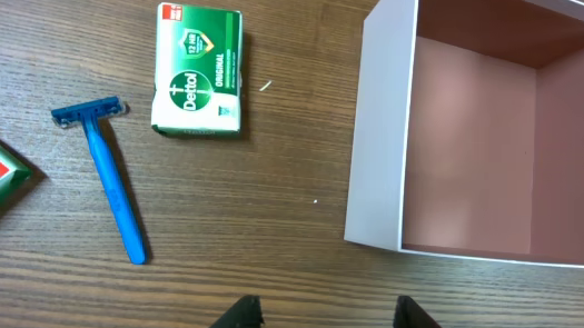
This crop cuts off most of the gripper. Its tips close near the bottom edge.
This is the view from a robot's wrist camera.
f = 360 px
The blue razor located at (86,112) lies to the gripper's left.
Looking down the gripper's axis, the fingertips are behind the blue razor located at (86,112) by 16.1 cm.
